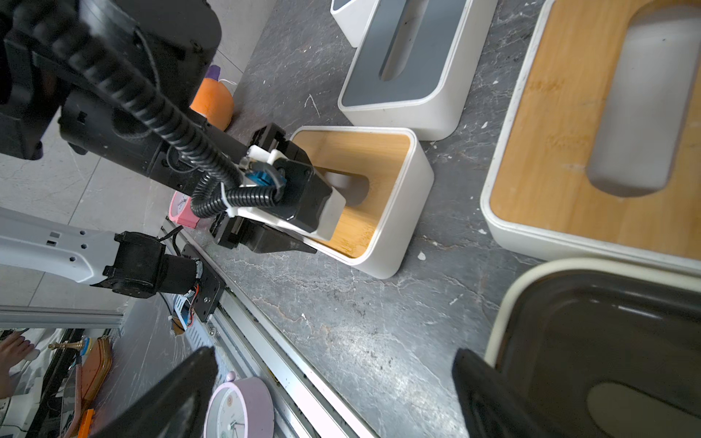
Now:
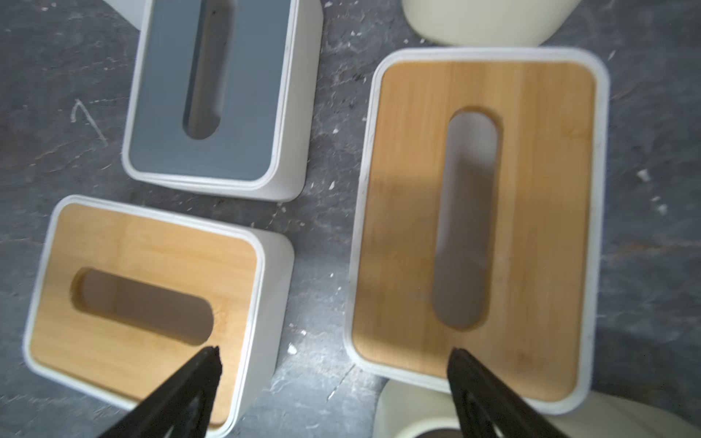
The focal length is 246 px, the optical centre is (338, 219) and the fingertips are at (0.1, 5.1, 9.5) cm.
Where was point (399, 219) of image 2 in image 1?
[556, 107]
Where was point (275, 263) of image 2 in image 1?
[419, 170]
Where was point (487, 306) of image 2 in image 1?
[671, 172]
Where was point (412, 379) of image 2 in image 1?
[551, 237]
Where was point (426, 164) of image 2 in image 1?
[597, 56]
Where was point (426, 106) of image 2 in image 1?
[603, 11]
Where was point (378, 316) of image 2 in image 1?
[521, 185]
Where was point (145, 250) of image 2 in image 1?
[334, 150]
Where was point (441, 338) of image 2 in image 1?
[596, 203]
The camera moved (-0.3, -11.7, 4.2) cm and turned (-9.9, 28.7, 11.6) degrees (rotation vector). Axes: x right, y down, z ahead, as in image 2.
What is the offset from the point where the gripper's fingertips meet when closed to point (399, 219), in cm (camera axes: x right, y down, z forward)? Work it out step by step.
Same point in image 1: (556, 107)
Lens distortion: small
Corrected for the turn = (556, 107) rotated by (9.9, -28.7, -11.6) degrees = (380, 59)
Parallax in y = 59 - 219 = -160 px
Pixels from centre = 59 - 219 = -160 px
Depth = (focal length × move down - pixels from centre × move ahead) / parallax = (246 × (-11.7) - (-160) × 4.2) / (-160) = (-2878.2 - (-672)) / (-160) = -2206.2 / (-160) = 13.8 cm
Right of the camera = (x - centre x) × depth / focal length = (399 - 338) × 13.8 / 246 = 3.4 cm
Down from the camera = (y - centre y) × depth / focal length = (219 - 219) × 13.8 / 246 = 0.0 cm
From the fingertips = (right, down, depth) - fingertips = (3.4, 0.0, 13.8) - (0.1, 5.1, 9.5) = (3.3, -5.1, 4.3) cm
Would the fingertips close on that exact spot? no
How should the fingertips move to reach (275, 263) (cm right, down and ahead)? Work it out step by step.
Same point in image 1: (419, 170)
Lens distortion: small
Corrected for the turn = (419, 170) rotated by (9.9, -28.7, -11.6) degrees = (278, 122)
Parallax in y = 122 - 263 = -141 px
Pixels from centre = 122 - 219 = -97 px
Depth = (focal length × move down - pixels from centre × move ahead) / parallax = (246 × (-11.7) - (-97) × 4.2) / (-141) = (-2878.2 - (-407.4)) / (-141) = -2470.8 / (-141) = 17.5 cm
Right of the camera ≈ -4.5 cm
Down from the camera ≈ 2.9 cm
From the fingertips = (right, down, depth) - fingertips = (-4.5, 2.9, 17.5) - (0.1, 5.1, 9.5) = (-4.6, -2.2, 8.0) cm
Would the fingertips close on that exact spot? no
